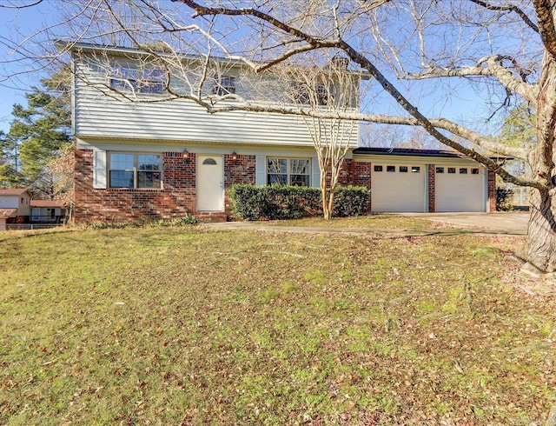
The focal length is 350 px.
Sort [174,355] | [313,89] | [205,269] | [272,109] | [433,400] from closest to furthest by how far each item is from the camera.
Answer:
1. [433,400]
2. [174,355]
3. [272,109]
4. [205,269]
5. [313,89]

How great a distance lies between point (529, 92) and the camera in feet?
14.6

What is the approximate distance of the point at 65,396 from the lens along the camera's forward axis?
2.61m

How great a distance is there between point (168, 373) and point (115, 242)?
18.0 feet

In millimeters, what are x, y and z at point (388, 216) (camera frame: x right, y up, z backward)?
(3538, -125, -11195)

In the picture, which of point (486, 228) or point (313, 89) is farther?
point (313, 89)

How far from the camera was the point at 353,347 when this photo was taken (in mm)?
3248

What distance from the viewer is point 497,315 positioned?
3.72 meters

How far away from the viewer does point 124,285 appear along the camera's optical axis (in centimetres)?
488

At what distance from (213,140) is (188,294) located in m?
7.74

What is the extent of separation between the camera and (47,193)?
1198 inches

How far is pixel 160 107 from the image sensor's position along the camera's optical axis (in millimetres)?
10969

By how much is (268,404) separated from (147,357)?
125cm

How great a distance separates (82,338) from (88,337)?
0.06m

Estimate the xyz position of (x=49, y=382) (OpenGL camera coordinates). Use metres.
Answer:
(-1.82, -1.35, -2.79)

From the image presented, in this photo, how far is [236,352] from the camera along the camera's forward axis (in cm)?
317

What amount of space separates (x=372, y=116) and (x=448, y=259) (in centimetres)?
272

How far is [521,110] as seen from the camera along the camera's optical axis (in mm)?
5996

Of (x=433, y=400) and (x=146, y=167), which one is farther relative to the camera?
(x=146, y=167)

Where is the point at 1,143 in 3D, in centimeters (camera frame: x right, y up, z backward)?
(-2400, 599, -3041)

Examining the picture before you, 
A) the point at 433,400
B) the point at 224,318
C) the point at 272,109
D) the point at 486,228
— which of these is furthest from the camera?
the point at 486,228

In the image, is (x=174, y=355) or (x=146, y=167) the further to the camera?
(x=146, y=167)

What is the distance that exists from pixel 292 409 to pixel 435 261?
387 centimetres
